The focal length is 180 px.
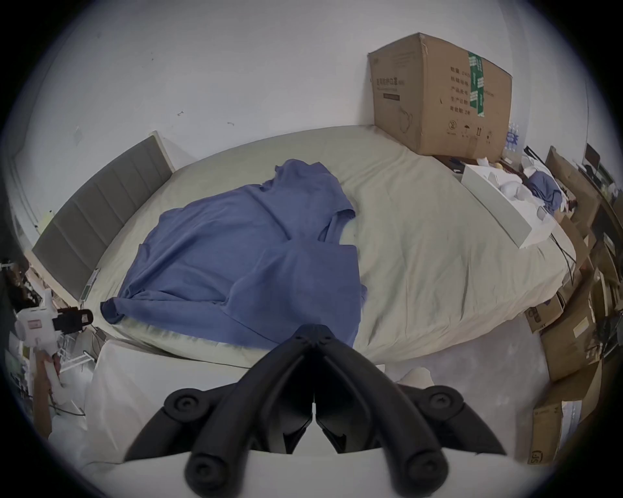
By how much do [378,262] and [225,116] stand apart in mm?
1260

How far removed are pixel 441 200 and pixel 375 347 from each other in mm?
384

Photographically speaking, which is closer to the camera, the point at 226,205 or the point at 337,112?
the point at 226,205

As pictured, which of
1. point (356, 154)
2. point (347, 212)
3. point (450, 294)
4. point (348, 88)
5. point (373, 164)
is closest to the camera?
point (450, 294)

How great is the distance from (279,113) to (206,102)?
1.635 feet

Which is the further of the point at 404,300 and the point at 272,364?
the point at 404,300

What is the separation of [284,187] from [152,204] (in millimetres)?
787

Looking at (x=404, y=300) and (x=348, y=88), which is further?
(x=348, y=88)

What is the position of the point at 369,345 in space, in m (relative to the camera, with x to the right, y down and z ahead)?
(0.075, 0.123, 0.210)

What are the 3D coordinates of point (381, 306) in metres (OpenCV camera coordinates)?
(0.099, 0.080, 0.239)

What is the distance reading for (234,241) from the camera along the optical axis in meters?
0.360

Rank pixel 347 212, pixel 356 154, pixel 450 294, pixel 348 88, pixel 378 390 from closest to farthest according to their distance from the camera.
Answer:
pixel 378 390 < pixel 450 294 < pixel 347 212 < pixel 356 154 < pixel 348 88

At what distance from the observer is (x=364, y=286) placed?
260 millimetres

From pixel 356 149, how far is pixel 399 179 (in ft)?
0.919

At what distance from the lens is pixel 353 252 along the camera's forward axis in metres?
0.287

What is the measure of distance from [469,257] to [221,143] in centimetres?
140.7

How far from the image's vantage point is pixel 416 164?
0.518 meters

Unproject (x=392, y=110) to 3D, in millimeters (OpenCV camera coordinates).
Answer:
(398, -686, 685)

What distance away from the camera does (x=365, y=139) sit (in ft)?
2.410

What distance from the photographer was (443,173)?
0.464 meters

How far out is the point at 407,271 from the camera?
26.8 cm

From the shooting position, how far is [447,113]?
1.437ft

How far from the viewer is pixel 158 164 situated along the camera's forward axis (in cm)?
92.5
